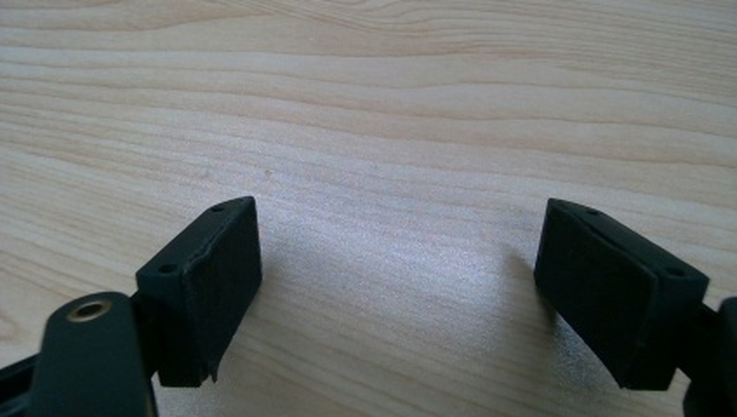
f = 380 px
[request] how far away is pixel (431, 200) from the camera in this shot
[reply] Approximately 11 cm.
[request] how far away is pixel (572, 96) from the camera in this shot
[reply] Approximately 13 cm.
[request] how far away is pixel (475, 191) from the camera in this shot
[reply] Approximately 11 cm.
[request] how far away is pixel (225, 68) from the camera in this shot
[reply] Approximately 14 cm.
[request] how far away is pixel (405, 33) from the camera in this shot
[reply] Approximately 15 cm.
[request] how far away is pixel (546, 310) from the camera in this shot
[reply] Approximately 10 cm.
